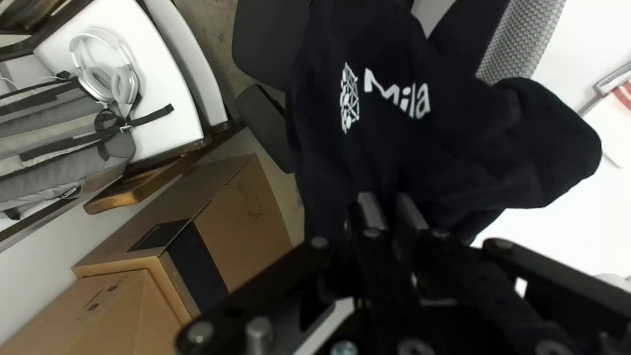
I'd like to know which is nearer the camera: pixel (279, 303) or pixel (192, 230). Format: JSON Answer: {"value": "pixel (279, 303)"}
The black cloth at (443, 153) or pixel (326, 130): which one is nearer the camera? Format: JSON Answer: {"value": "black cloth at (443, 153)"}
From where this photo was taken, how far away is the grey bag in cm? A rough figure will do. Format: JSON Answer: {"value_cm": 102}
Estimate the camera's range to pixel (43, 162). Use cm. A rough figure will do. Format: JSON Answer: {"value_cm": 97}
